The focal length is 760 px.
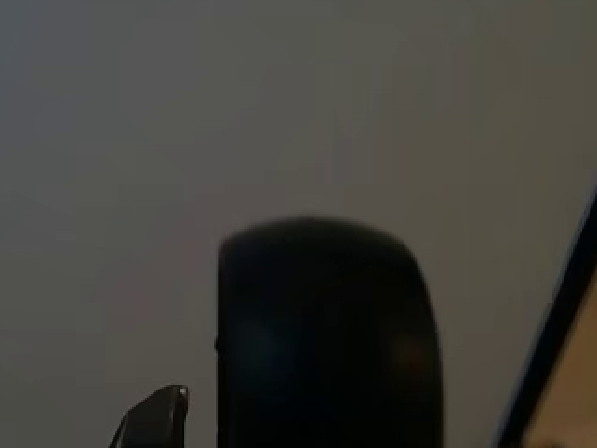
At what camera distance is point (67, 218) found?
42.9 cm

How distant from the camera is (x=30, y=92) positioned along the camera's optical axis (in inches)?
15.09

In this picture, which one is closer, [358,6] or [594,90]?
[358,6]

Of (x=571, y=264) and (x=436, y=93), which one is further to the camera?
(x=571, y=264)

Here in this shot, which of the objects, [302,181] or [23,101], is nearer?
[23,101]

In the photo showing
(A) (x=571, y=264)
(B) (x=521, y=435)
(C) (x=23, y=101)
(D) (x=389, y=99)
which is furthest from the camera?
(B) (x=521, y=435)

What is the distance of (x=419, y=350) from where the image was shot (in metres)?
0.073

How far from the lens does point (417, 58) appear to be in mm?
458

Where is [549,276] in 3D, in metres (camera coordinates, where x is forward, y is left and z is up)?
(0.607, -0.189, -0.041)

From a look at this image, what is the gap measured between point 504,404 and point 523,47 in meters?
0.335

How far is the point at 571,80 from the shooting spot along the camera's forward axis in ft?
1.675

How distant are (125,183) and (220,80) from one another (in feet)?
0.263

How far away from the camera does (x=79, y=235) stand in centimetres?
43.8

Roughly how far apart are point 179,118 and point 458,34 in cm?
17.1

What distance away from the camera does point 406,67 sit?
1.504 ft

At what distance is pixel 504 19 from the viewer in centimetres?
46.7

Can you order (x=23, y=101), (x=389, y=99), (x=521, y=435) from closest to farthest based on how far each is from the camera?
1. (x=23, y=101)
2. (x=389, y=99)
3. (x=521, y=435)

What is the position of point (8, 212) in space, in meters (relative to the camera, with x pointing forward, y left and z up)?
(0.414, 0.168, 0.007)

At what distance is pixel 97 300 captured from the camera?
46.5 cm

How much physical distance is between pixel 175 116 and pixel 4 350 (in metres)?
0.190

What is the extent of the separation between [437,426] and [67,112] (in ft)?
1.182

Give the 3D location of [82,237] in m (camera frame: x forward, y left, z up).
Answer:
(0.438, 0.131, -0.007)

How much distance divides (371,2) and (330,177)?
0.354 ft
